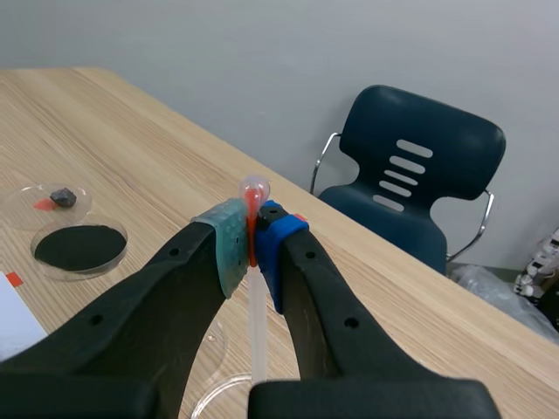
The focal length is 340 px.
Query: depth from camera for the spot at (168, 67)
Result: Around 102.7 cm.
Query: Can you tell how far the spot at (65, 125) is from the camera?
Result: Around 55.9 cm.
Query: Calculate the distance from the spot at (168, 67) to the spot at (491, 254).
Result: Around 152.3 cm.
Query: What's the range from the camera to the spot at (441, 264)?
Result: Around 100.5 cm.
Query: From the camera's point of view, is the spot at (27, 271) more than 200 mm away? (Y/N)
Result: Y.
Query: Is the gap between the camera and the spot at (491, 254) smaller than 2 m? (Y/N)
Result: Y.
